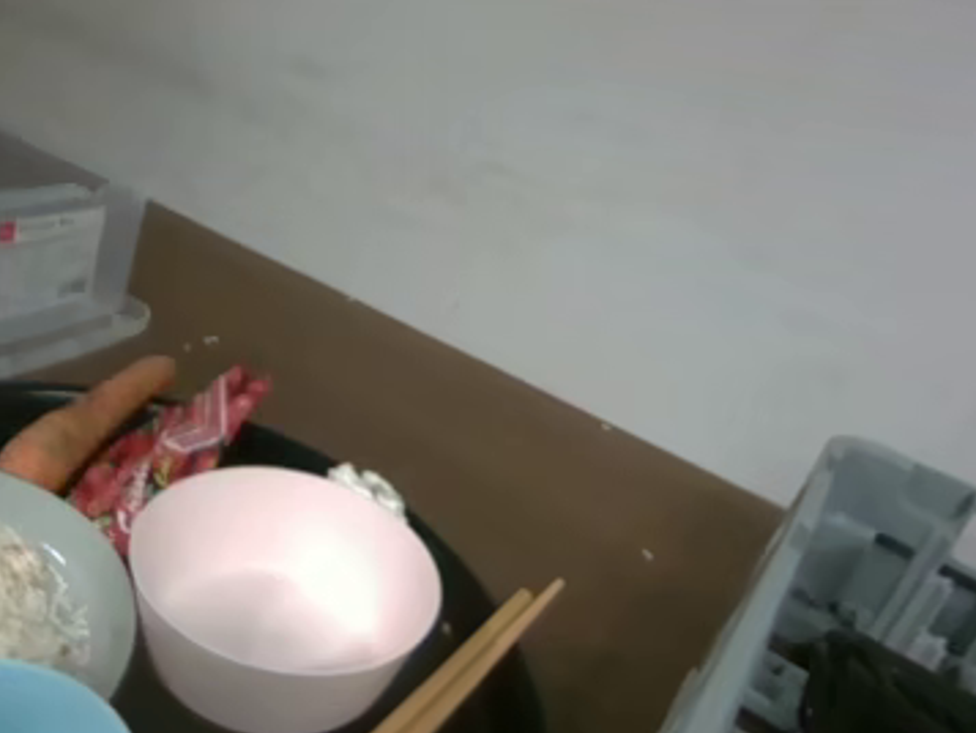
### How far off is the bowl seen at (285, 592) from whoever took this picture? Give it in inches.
15.3 inches.

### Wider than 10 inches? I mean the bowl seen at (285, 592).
Nope.

